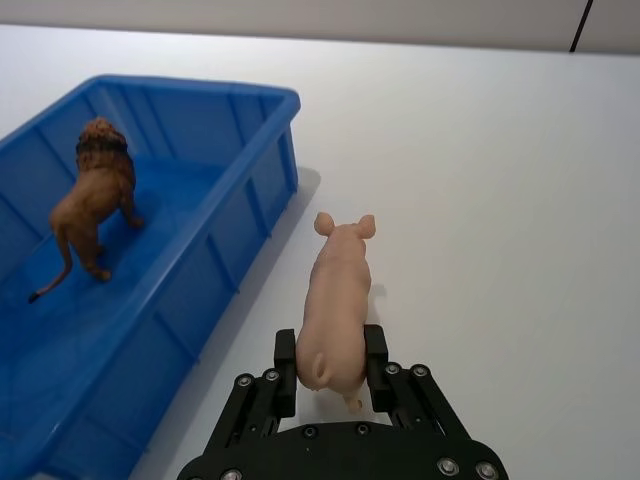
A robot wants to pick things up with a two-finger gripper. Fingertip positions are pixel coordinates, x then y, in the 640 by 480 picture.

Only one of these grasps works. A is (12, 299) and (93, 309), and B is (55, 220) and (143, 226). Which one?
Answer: B

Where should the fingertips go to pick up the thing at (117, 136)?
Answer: [[72, 170], [144, 179]]

